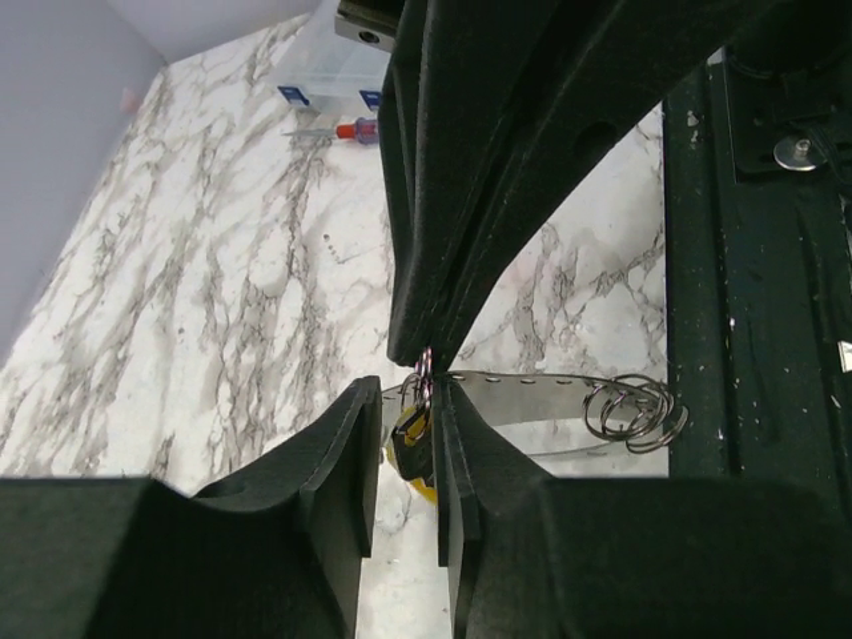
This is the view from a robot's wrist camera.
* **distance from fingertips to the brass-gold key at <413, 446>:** 1.6cm.
